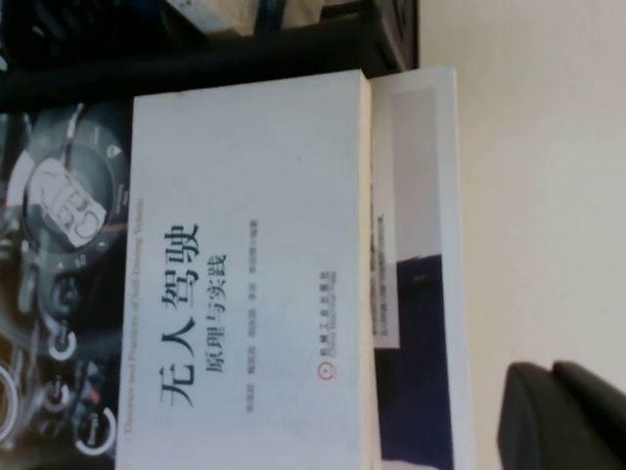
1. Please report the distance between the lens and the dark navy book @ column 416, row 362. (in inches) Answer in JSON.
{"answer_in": 9.4}
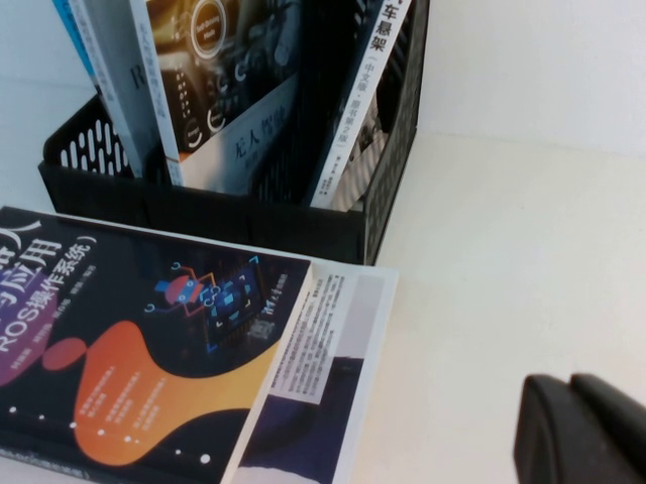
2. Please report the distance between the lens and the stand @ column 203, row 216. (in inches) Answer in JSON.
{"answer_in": 17.4}
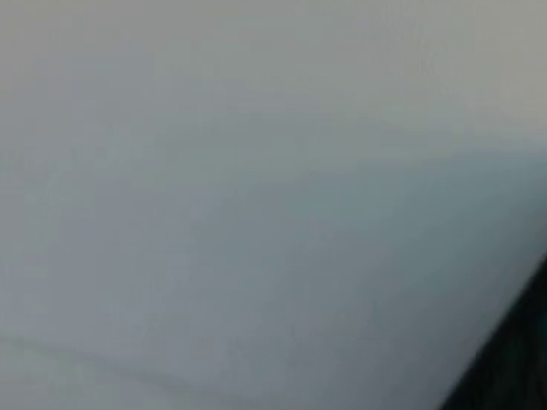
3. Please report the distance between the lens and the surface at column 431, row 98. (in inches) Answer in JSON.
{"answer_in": 20.4}
